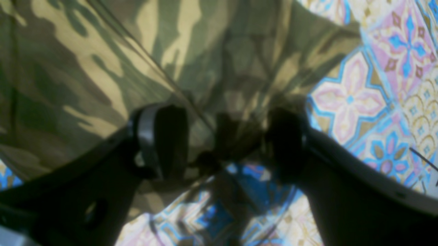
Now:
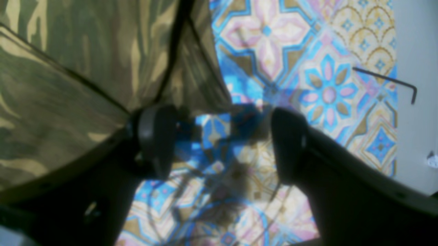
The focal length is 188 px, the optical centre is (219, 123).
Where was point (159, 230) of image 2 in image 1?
out of view
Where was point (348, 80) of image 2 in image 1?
[404, 158]
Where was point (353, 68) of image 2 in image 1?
[409, 148]
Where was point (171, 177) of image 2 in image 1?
hidden
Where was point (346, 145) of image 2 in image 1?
hidden
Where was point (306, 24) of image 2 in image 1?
[383, 102]
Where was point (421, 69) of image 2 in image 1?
out of view
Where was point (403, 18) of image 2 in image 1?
out of view
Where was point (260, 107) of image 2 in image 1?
hidden
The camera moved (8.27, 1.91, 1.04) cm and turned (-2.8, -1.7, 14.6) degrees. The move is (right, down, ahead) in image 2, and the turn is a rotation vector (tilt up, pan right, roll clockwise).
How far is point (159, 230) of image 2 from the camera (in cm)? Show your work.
Same point in image 1: out of view, so can't triangulate
Estimated depth ≈ 18.0 cm
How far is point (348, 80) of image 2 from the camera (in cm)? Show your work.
Same point in image 1: (404, 158)
Lens distortion: small
Without the rotation = (404, 158) rotated by (2.8, 1.7, -14.6) degrees = (417, 100)
Shift in x = 417 − 348 = 69 px
Pixels from centre = 417 − 219 = 198 px
Depth = (focal length × move right − pixels from centre × move ahead) / shift = (188 × 8.27 − 198 × 1.04) / 69 = (1554.76 − 205.92) / 69 = 1348.84 / 69 = 19.5 cm
